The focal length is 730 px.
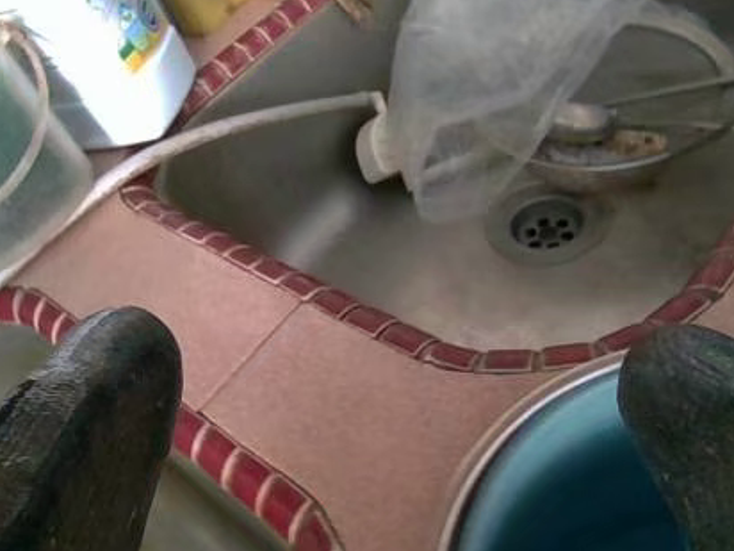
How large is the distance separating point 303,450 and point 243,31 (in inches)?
13.10

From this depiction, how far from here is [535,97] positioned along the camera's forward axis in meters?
0.466

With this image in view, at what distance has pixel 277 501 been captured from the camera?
0.242 meters

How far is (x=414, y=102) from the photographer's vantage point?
498mm

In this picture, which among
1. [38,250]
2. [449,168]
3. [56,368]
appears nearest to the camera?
[56,368]

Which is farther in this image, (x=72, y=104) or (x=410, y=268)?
(x=410, y=268)

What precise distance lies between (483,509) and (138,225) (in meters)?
0.251

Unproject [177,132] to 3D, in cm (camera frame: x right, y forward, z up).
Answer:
(-11.5, 43.5, 8.6)

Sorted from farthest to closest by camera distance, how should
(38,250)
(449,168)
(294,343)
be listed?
(449,168) > (38,250) > (294,343)

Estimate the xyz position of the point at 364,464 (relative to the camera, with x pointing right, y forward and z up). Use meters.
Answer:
(-0.001, 0.239, -0.063)

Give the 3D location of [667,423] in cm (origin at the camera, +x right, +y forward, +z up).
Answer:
(3.7, 8.9, -1.8)

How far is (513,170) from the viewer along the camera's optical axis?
462 mm

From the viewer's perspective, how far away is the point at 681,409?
8.6 centimetres

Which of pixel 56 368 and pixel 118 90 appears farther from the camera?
pixel 118 90

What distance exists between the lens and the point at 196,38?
0.489m

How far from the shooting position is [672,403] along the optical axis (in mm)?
88

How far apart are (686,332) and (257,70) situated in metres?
0.415

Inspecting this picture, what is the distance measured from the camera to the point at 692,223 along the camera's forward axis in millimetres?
466

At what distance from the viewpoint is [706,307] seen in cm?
24.0

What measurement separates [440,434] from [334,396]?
0.147 ft

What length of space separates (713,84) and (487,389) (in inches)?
13.23

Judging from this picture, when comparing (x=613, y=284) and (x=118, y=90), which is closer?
(x=118, y=90)
